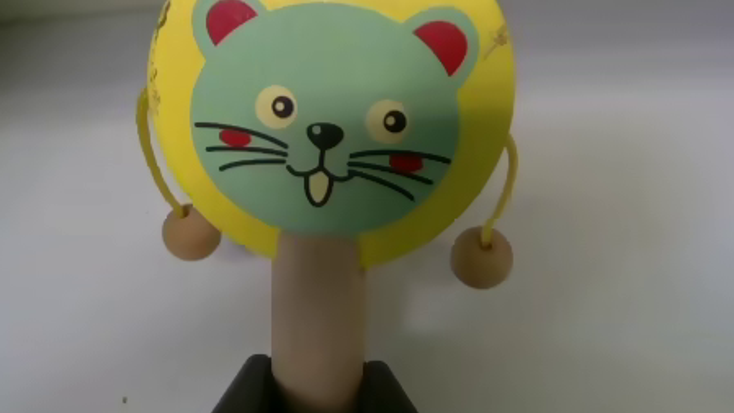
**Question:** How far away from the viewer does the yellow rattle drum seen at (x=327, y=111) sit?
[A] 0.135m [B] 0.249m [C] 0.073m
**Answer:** [C] 0.073m

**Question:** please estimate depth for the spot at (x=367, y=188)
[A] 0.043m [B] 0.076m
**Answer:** [B] 0.076m

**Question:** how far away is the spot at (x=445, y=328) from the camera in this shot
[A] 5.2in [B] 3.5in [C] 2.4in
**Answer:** [A] 5.2in

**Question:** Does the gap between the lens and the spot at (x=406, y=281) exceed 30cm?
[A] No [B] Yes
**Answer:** [A] No

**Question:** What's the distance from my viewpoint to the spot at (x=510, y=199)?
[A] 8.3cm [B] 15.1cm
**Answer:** [B] 15.1cm

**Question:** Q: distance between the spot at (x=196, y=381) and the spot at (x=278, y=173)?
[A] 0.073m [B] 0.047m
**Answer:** [A] 0.073m

